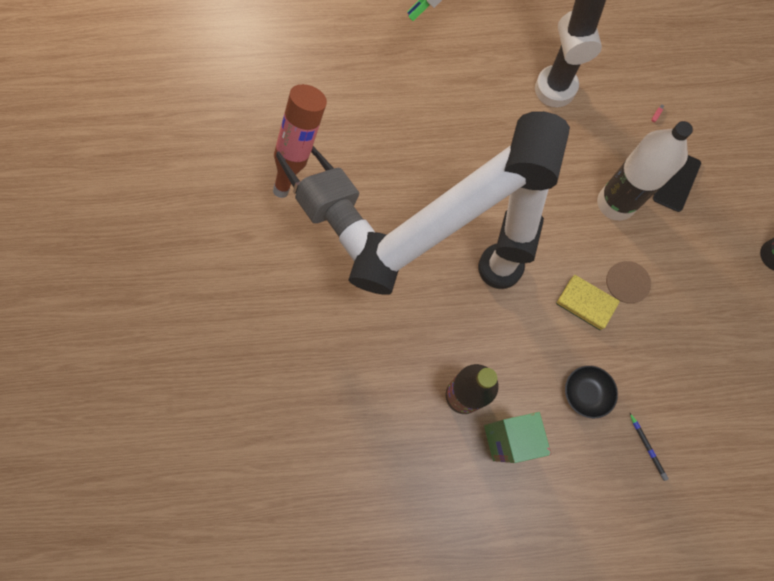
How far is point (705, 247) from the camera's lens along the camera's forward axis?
128.7 centimetres

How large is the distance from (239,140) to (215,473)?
73.9cm

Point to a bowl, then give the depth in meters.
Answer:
[591,391], 1.199 meters

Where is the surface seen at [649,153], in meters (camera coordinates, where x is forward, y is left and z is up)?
(1.076, -0.484, 0.252)

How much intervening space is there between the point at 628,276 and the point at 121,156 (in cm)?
117.4

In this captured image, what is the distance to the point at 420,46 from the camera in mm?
1428

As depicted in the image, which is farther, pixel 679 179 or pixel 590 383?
pixel 679 179

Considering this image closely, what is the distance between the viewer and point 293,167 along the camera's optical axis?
3.316 ft

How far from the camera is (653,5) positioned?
1459 millimetres

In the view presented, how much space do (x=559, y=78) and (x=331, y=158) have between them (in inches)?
21.37

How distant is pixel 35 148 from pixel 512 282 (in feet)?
3.72

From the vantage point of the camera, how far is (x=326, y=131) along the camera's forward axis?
1.37 m

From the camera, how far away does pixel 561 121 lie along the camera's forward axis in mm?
781

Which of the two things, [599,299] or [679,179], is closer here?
[599,299]

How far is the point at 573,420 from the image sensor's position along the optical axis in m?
1.19

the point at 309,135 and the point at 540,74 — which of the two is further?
the point at 540,74

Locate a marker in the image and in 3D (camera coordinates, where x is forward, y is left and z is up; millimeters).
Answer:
(649, 449), at (1162, -522, -315)

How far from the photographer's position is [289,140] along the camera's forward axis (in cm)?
96.3

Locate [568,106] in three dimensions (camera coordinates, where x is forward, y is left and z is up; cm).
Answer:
(138.3, -42.9, 43.6)
